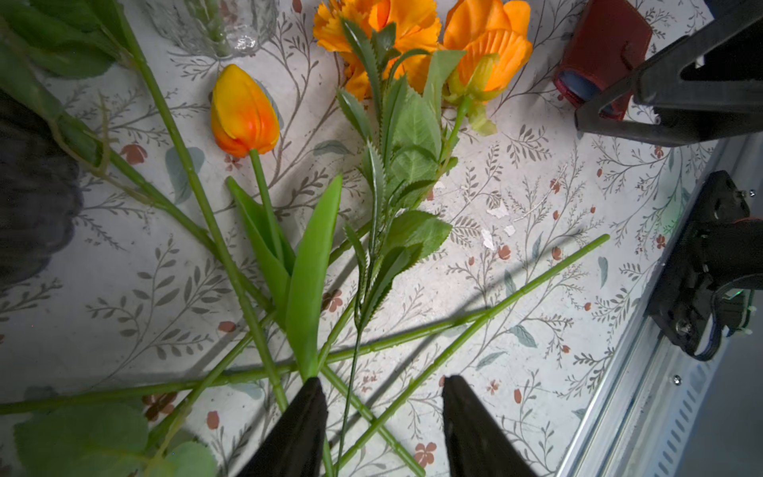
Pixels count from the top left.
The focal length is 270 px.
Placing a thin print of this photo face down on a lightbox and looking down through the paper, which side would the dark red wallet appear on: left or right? Left
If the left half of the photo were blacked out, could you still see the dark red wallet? Yes
